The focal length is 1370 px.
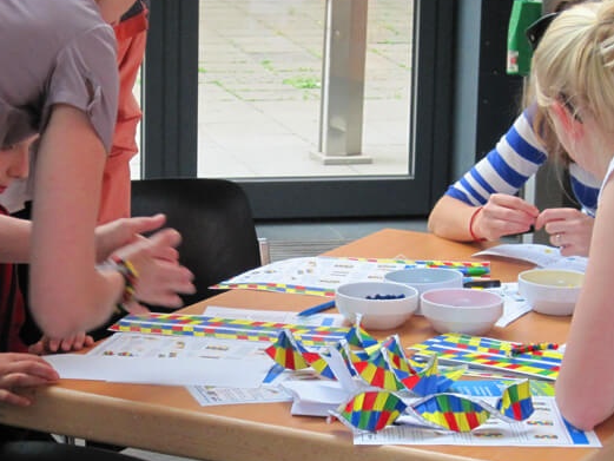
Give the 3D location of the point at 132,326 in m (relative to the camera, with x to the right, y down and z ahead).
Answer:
(-0.27, 0.15, 2.17)

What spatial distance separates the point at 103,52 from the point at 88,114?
0.09 m

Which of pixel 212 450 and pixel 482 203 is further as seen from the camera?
pixel 482 203

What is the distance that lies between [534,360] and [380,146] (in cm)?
408

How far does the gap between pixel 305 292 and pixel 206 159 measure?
137 inches

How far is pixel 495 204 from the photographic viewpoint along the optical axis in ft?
8.91

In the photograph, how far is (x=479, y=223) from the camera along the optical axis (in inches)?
108

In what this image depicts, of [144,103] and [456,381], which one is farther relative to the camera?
[144,103]

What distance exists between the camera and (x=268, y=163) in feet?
19.3

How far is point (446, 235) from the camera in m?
2.85

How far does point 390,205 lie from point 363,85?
1.75 feet

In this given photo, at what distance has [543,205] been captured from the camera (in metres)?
4.75

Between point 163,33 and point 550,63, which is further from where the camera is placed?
point 163,33

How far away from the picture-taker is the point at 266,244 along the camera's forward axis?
3066 mm

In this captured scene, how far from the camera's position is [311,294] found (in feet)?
7.82

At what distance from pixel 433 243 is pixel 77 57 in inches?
51.1

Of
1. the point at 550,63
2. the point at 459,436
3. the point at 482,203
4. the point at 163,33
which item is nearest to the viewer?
the point at 459,436

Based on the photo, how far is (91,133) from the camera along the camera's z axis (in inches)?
65.0

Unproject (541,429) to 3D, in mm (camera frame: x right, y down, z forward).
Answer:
(285, 242, 1660)

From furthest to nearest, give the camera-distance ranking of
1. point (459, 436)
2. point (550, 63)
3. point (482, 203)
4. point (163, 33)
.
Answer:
point (163, 33), point (482, 203), point (550, 63), point (459, 436)

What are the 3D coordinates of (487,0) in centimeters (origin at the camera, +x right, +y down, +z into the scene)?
(73, -93, 553)

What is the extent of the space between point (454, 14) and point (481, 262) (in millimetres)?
3360

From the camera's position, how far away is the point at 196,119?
568 centimetres
